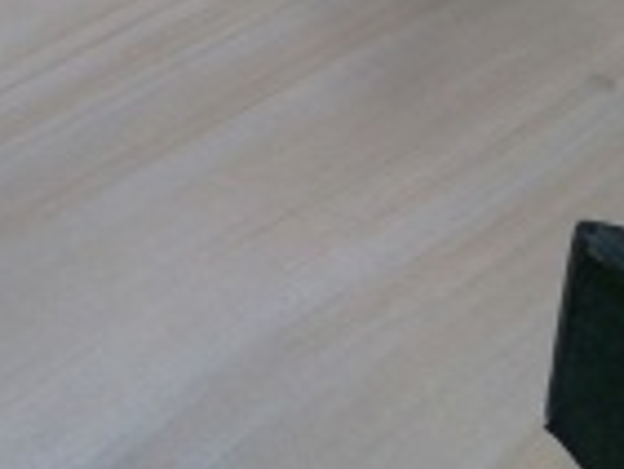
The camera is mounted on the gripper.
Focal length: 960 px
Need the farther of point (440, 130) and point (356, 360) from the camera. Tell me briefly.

Between point (356, 360) and point (440, 130), the one that lies farther from the camera is point (440, 130).

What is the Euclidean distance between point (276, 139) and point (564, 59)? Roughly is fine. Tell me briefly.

Point (276, 139) and point (564, 59) are 8 cm apart.

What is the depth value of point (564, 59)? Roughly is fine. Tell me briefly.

The distance between the lens and point (564, 59) is 24 cm.

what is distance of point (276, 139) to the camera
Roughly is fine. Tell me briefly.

Point (276, 139) appears at a camera distance of 20 cm.

